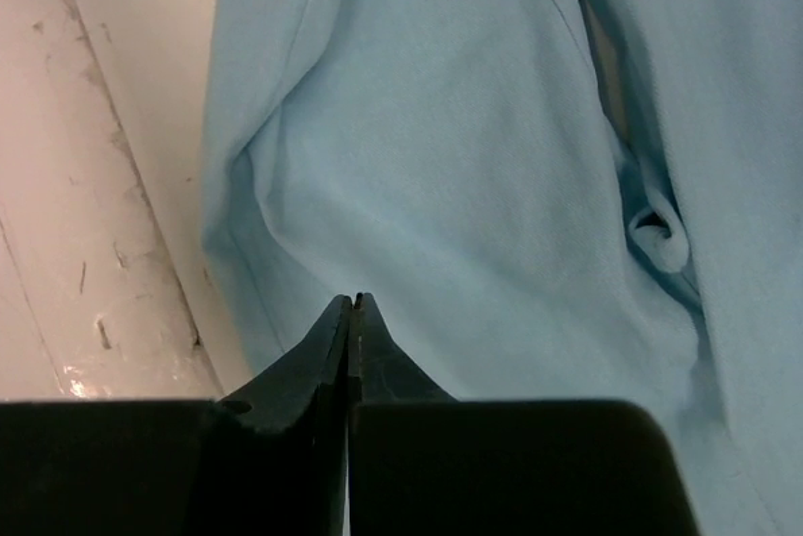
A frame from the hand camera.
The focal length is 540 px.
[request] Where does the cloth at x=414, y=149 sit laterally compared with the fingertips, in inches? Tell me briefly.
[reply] My estimate is 1.1 inches to the right.
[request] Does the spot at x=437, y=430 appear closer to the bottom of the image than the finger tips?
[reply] Yes.
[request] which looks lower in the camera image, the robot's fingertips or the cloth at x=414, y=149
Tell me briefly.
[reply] In the camera image, the robot's fingertips appear lower than the cloth at x=414, y=149.
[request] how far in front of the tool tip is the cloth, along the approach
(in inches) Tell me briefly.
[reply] It's 5.3 inches.
